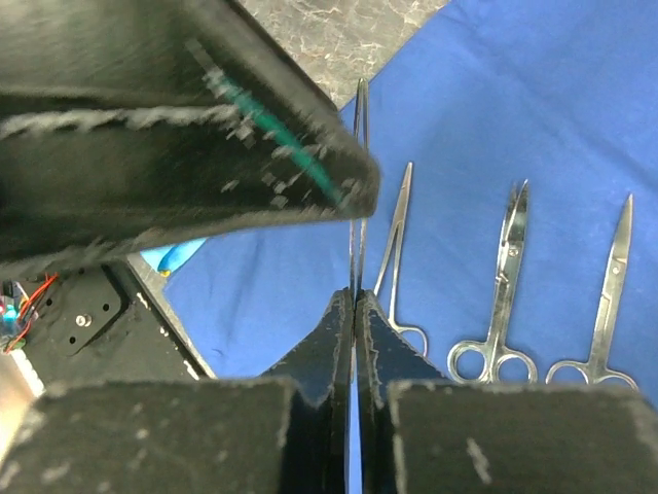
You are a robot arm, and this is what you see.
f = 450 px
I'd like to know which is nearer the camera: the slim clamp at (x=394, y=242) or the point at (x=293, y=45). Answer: slim clamp at (x=394, y=242)
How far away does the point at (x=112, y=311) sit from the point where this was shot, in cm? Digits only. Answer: 36.2
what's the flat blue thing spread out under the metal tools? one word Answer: Cloth
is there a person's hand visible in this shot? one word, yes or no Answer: No
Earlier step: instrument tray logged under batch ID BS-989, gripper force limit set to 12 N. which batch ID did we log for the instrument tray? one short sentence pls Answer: The instrument tray was logged under batch ID BS-989.
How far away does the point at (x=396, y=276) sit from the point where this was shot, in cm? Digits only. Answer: 30.0
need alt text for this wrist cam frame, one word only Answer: Instruments
